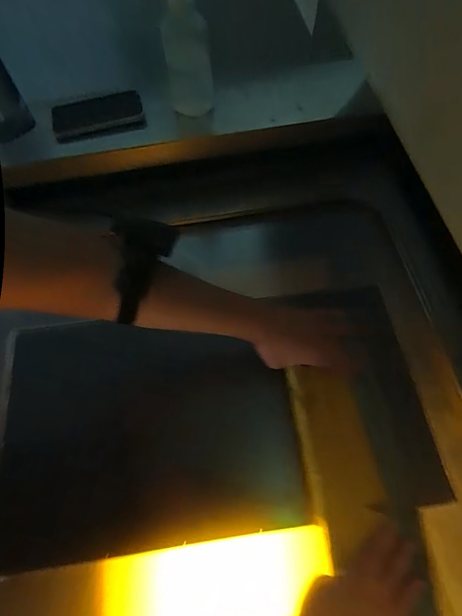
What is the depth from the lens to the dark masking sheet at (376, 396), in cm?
52.1
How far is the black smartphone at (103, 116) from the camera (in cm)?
63.3
